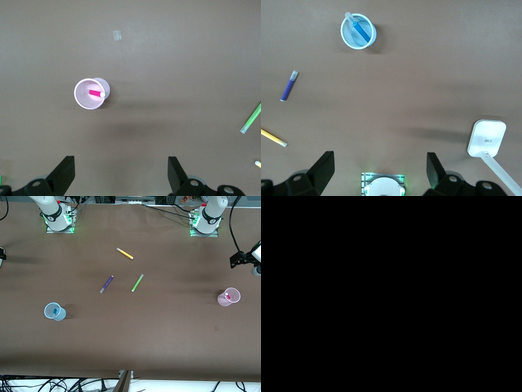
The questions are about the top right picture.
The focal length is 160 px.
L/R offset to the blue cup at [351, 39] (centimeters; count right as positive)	-11.3
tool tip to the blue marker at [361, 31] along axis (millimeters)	320
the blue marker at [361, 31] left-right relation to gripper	left
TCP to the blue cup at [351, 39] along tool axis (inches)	14.0
